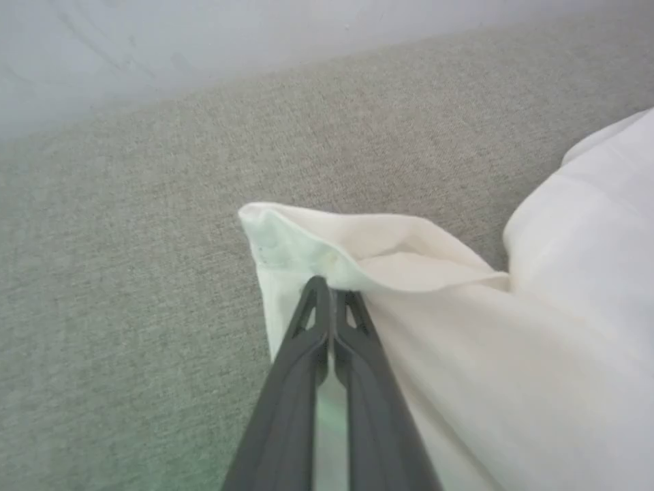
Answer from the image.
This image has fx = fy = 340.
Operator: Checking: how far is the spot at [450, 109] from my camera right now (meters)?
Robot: ~0.175 m
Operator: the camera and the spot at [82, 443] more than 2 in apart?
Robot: yes
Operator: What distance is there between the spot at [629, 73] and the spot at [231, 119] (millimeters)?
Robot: ~239 mm
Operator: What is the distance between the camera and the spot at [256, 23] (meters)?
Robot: ~0.260 m
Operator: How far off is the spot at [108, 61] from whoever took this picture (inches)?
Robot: ~10.2 in
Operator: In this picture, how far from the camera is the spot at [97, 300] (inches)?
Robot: ~5.1 in
